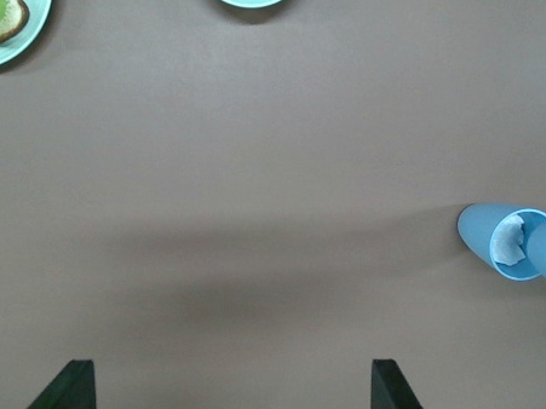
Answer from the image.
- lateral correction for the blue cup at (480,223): right
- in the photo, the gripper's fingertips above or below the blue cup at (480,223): below
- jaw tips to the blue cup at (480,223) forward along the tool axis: 367 millimetres
